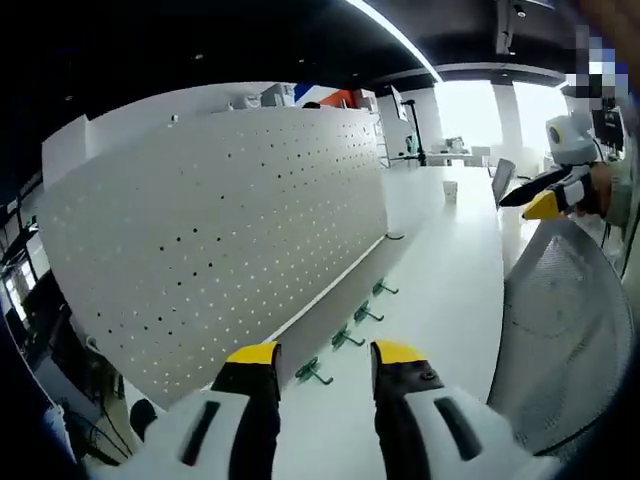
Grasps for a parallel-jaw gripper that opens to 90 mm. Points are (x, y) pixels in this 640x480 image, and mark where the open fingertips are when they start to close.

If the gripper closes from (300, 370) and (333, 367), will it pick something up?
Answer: No

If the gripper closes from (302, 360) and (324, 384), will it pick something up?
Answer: Yes

